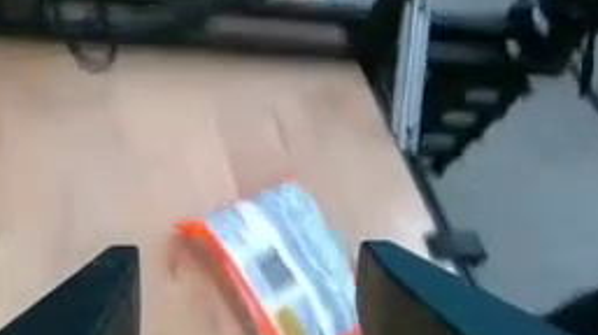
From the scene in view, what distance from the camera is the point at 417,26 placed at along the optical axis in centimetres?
74.1

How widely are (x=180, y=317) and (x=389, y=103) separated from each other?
0.345m

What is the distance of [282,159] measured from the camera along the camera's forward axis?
670 mm

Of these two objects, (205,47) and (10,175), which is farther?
(205,47)

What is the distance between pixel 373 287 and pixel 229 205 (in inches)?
18.87

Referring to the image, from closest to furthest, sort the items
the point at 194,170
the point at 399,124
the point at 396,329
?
the point at 396,329 < the point at 194,170 < the point at 399,124

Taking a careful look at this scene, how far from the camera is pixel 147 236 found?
0.559 metres

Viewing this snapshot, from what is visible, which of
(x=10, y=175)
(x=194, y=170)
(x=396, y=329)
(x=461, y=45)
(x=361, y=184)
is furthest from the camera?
(x=461, y=45)

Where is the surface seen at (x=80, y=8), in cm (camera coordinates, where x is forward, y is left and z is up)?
(64.3, 19.4, 14.1)

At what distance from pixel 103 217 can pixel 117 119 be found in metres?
0.099

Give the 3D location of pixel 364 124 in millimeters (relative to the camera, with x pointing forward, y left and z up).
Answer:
(748, -60, 42)

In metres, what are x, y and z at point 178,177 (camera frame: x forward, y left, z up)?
(0.604, 0.099, -0.008)

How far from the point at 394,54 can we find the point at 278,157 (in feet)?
0.625

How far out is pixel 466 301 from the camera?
0.287 ft

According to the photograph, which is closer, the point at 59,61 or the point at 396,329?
the point at 396,329

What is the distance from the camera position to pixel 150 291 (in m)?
0.532

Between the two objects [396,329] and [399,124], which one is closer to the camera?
[396,329]

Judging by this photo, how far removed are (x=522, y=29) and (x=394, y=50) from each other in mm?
216

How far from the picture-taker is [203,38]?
0.698 metres

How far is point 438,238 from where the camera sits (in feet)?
2.254

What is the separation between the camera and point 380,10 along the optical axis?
0.754 metres

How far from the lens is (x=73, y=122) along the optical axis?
59.0 cm

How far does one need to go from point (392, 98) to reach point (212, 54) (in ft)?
0.612
